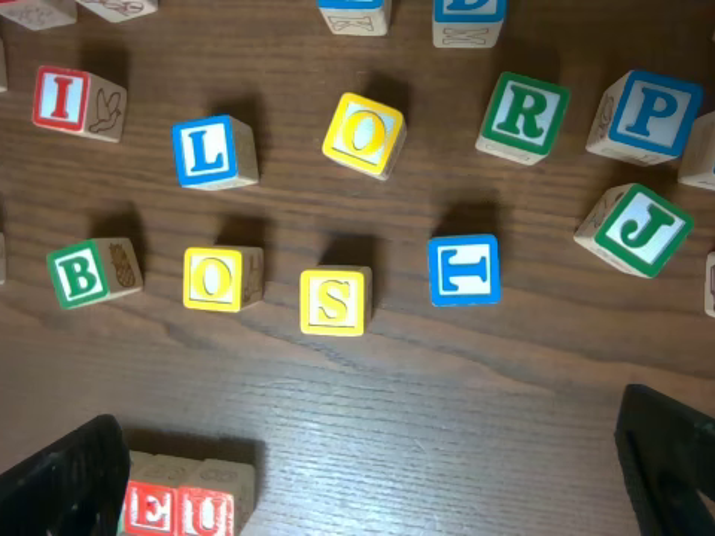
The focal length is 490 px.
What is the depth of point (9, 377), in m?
0.291
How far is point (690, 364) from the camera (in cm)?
22.9
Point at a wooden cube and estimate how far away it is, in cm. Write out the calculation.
Position in the image: (81, 103)
Edges: (74, 133), (86, 71)
Span in the image = √((86 − 74)² + (133 − 71)²) = 63 px
Actual span ≈ 3.1 cm
Distance = focal length × actual span ÷ span in the image = 490 × 3.1 ÷ 63 = 24.1 cm
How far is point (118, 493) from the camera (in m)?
0.092
